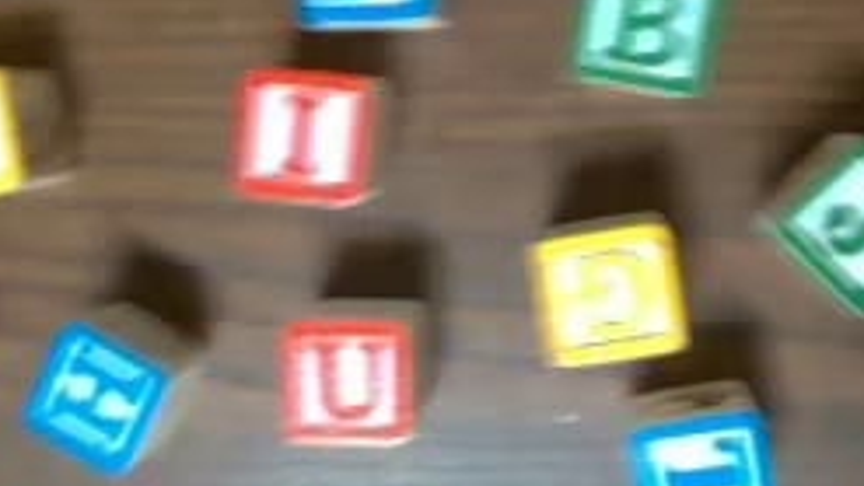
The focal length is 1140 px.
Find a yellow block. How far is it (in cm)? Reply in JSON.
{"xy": [606, 274], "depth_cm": 26.3}
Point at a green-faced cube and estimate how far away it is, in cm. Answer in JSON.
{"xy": [855, 218], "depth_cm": 25.4}
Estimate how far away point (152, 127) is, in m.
0.308
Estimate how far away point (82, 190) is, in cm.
31.3
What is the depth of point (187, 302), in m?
0.311
